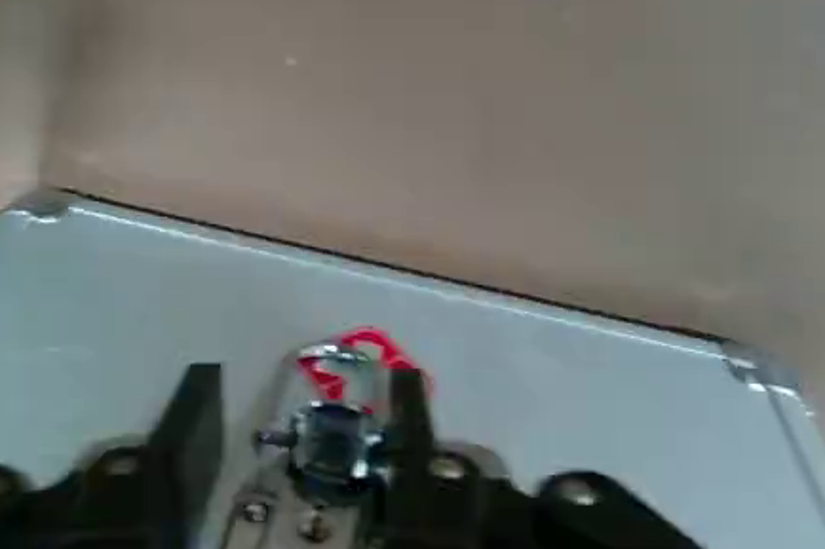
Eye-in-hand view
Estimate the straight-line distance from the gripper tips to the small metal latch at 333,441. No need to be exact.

Around 1 centimeter to the small metal latch at 333,441.

